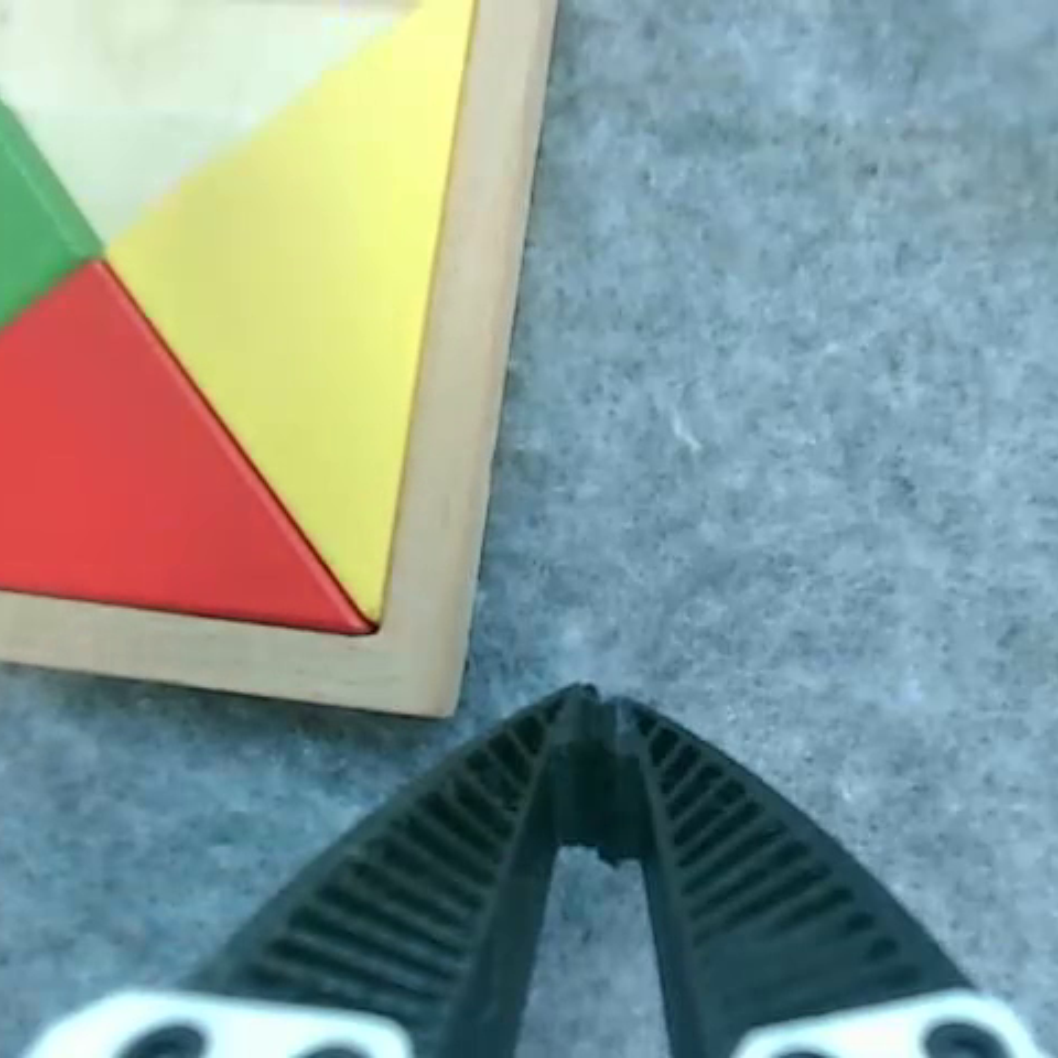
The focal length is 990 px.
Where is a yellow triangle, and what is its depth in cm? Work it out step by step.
Location: (278, 270)
Opposite edges: (111, 261), (425, 310)
Apparent span = √((425 − 111)² + (310 − 261)²) = 318 px
Actual span ≈ 4.6 cm
Depth = focal length × actual span / apparent span = 990 × 4.6 / 318 = 14.3 cm
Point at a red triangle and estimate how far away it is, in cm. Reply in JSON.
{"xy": [93, 483], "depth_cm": 13.7}
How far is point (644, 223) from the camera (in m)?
0.146
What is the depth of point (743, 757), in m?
0.134
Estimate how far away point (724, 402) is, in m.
0.141
